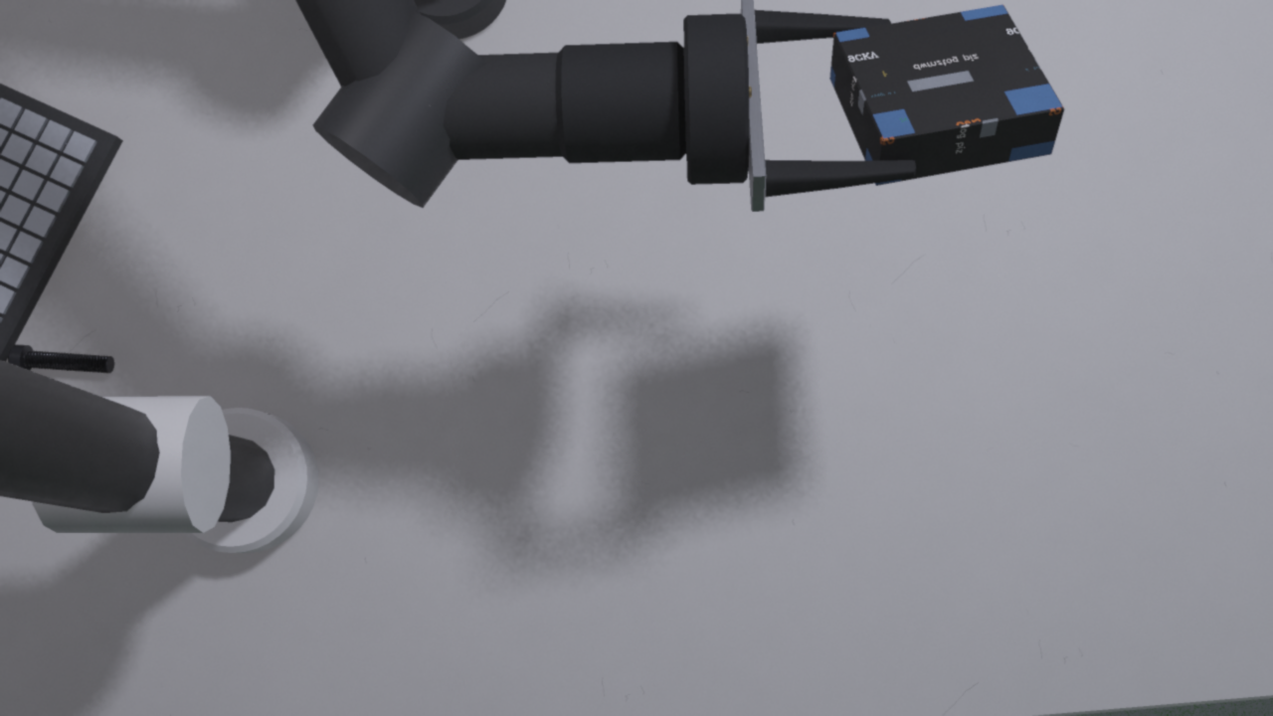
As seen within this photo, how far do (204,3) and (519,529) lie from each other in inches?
16.83

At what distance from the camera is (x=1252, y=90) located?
86.4cm

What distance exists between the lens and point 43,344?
863 millimetres

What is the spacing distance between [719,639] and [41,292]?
508mm

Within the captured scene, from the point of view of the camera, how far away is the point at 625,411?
845mm

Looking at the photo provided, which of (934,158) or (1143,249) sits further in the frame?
(1143,249)

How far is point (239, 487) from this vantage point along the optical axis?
747 millimetres

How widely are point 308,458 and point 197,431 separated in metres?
0.179

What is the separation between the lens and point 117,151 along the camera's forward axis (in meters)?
0.881

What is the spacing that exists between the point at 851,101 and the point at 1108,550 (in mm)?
394

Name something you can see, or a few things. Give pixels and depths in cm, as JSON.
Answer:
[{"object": "box", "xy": [945, 91], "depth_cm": 56.6}]

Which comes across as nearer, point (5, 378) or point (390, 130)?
point (5, 378)

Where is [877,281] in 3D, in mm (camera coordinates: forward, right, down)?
(852, 160, -50)

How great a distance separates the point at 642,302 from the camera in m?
0.855

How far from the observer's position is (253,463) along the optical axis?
2.525 ft

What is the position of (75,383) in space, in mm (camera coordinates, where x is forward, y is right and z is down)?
(858, -375, 17)

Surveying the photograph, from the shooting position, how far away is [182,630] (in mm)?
832

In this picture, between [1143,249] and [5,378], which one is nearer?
[5,378]
